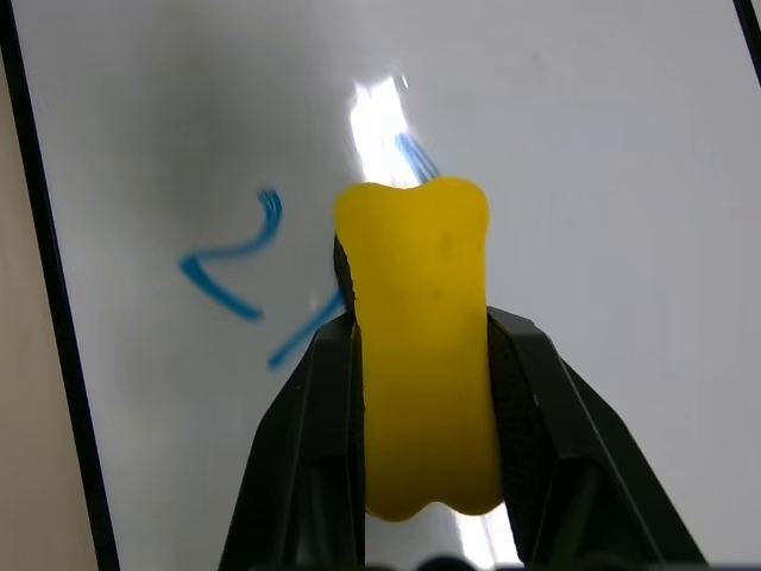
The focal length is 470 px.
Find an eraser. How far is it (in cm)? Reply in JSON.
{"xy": [421, 358], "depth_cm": 8.4}
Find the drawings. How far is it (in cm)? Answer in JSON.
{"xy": [220, 289], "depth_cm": 12.3}
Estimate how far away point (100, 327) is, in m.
0.117
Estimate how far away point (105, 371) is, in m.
0.116
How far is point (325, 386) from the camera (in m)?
0.071
